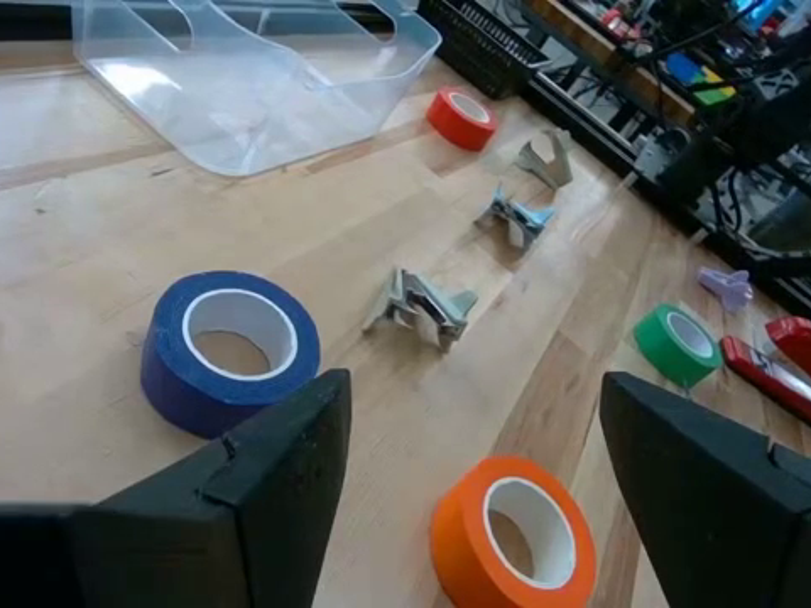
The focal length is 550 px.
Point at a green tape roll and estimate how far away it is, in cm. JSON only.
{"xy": [678, 340], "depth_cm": 39.2}
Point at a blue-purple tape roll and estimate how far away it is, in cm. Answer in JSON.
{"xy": [230, 352], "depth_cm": 22.4}
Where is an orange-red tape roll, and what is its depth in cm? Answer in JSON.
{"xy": [512, 527], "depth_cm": 23.5}
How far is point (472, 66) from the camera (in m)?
0.634
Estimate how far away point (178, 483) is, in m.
0.062
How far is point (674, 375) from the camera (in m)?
0.401
